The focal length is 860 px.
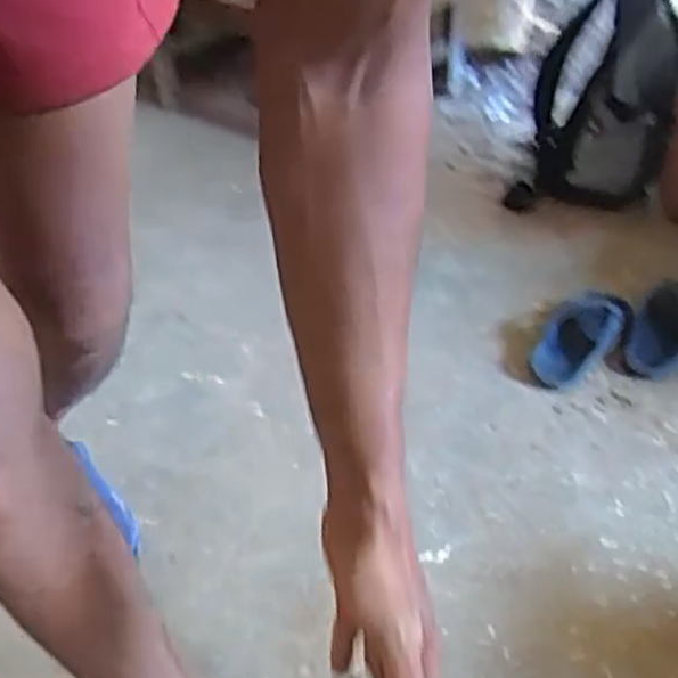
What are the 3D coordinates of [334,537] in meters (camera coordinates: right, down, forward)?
(-0.003, 0.116, 0.495)

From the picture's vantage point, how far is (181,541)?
973 mm

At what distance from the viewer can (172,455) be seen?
1.08 m

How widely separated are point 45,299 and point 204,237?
31.38 inches

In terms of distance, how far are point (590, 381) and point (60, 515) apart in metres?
0.83

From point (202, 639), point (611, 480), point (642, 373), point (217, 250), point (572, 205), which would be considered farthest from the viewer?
point (572, 205)

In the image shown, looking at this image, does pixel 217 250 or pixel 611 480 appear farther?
pixel 217 250

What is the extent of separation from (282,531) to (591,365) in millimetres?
516

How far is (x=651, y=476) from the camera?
1.07 metres

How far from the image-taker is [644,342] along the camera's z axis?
1293 mm

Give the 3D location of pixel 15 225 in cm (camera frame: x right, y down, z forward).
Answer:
(-21.2, -7.4, 58.9)

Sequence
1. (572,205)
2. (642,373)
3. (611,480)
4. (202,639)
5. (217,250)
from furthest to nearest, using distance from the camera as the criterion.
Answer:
(572,205), (217,250), (642,373), (611,480), (202,639)

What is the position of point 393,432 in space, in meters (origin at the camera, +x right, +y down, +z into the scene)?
(0.030, 0.051, 0.465)

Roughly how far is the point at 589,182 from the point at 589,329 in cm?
50.8

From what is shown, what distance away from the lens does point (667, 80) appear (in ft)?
4.80

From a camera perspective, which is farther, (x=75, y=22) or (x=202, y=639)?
(x=202, y=639)

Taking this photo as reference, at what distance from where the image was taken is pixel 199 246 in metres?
1.38

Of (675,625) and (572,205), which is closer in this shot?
(675,625)

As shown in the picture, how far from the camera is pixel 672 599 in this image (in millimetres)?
900

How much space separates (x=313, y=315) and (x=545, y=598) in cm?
59.4

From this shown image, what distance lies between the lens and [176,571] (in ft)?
3.08

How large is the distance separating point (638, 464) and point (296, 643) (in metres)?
0.51

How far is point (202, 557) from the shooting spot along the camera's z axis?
956 millimetres
